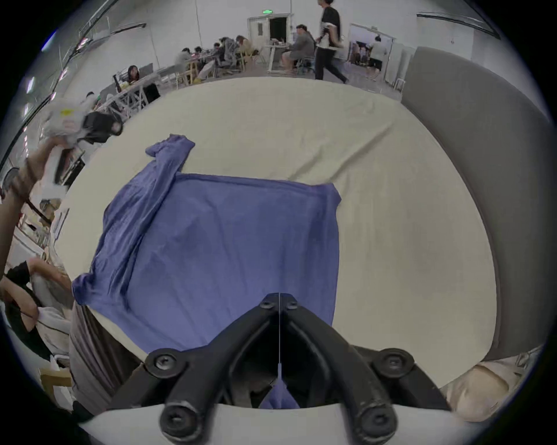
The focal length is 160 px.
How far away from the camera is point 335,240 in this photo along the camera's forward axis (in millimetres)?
249

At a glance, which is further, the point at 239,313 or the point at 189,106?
the point at 189,106

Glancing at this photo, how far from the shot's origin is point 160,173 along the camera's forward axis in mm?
311

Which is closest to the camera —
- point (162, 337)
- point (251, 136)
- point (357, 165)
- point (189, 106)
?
point (162, 337)

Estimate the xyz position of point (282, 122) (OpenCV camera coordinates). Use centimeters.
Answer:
(1.3, -30.4, 44.3)

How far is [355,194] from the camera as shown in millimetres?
296

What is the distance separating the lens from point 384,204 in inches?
11.19

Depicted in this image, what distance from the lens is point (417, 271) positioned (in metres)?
0.212

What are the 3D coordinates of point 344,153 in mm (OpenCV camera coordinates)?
(162, -170, 361)

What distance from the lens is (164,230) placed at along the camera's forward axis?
0.845 ft

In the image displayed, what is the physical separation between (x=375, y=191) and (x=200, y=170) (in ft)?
1.265

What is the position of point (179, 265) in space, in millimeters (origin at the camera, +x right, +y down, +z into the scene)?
(-157, 68, 227)

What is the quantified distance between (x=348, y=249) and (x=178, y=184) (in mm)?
361

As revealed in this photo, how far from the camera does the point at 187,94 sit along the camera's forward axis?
0.774m

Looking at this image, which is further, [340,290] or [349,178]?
[349,178]

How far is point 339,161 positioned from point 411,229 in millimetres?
215

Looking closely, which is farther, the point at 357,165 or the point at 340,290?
the point at 357,165

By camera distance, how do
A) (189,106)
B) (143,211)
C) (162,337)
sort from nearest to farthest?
(162,337) < (143,211) < (189,106)

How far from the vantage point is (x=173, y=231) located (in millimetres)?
256

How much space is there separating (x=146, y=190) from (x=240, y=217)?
273mm

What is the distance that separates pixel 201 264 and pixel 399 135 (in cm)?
72.0

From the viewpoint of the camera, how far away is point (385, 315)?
186 mm

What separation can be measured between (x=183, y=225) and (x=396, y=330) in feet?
1.282
